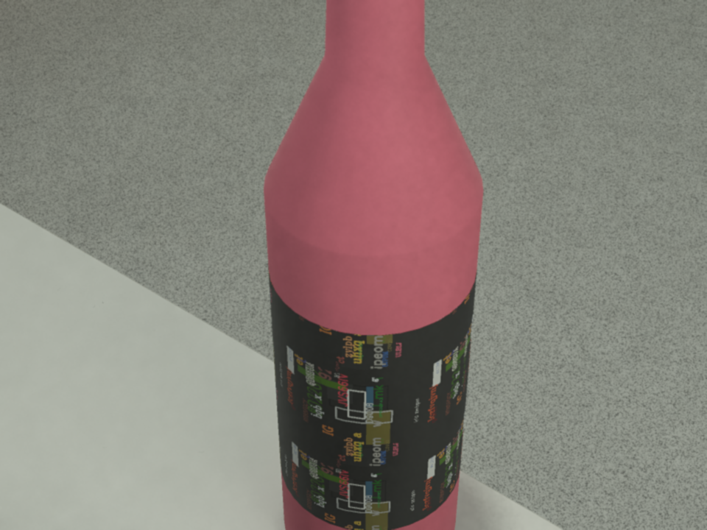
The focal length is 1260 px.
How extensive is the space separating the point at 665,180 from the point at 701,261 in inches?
7.37

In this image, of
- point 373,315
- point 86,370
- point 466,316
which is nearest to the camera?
point 373,315

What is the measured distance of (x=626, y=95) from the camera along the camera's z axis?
6.837 ft

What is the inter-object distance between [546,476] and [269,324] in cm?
42.6

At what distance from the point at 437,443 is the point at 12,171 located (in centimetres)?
156.3

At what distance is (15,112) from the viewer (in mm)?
2049

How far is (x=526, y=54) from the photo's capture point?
218.0cm

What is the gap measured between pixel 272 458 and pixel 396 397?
0.147 metres

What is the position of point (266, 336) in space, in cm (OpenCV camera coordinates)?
(-11.4, 9.4, 166.0)

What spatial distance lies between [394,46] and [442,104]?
35 millimetres

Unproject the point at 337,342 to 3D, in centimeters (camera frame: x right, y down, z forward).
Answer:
(-0.5, 2.7, 43.7)

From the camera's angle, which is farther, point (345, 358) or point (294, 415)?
point (294, 415)

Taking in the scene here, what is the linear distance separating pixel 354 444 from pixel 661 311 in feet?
4.239

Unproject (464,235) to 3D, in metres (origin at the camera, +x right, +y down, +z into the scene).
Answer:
(0.037, -0.010, 0.422)

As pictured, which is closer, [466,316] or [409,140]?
[409,140]

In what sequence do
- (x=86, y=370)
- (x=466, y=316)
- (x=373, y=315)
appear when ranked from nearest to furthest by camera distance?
(x=373, y=315), (x=466, y=316), (x=86, y=370)

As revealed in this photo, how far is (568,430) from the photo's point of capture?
5.041 feet

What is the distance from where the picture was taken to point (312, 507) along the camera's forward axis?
1.666 ft

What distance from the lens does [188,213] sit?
6.082 feet

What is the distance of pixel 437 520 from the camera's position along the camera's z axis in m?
0.519

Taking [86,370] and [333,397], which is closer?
[333,397]

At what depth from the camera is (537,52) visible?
2.184m

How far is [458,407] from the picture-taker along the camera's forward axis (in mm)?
485
